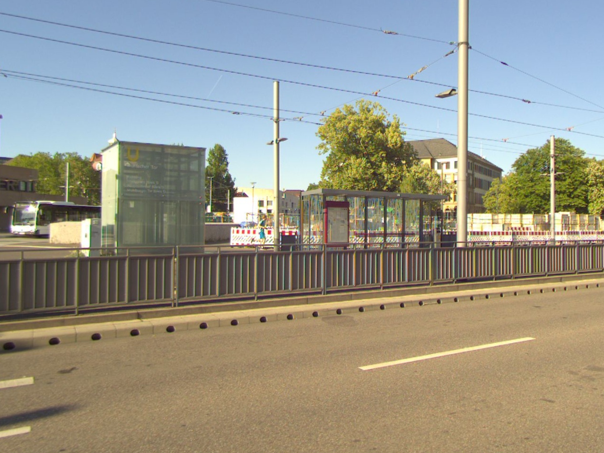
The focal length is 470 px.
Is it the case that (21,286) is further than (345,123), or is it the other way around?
(345,123)

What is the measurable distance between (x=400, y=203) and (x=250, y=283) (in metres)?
16.8

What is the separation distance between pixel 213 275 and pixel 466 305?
484 centimetres

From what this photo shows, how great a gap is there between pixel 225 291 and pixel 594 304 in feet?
23.2

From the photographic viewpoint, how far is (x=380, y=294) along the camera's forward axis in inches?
375

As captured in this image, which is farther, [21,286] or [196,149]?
[196,149]

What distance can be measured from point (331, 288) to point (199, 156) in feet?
38.1

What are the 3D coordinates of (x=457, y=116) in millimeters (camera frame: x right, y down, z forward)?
(3771, -2578, 11085)

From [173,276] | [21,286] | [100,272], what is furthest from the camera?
[173,276]

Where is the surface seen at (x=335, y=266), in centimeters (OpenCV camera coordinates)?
(66, 76, 918)

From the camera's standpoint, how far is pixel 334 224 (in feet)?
71.4

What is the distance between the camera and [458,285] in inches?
422

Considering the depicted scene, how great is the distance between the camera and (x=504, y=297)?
1004cm

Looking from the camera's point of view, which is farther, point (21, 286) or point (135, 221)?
point (135, 221)

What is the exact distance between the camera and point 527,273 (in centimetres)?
1229

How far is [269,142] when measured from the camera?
20.4 m

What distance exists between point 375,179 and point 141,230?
56.4 metres

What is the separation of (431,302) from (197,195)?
12.2m

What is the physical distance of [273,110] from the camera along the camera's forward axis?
66.2 ft

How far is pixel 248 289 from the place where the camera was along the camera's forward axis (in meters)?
8.37

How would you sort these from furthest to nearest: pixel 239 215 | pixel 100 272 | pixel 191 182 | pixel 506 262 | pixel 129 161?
1. pixel 239 215
2. pixel 191 182
3. pixel 129 161
4. pixel 506 262
5. pixel 100 272

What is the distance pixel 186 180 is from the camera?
18.8 m

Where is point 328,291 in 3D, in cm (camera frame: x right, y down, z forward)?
(52, 120, 913)
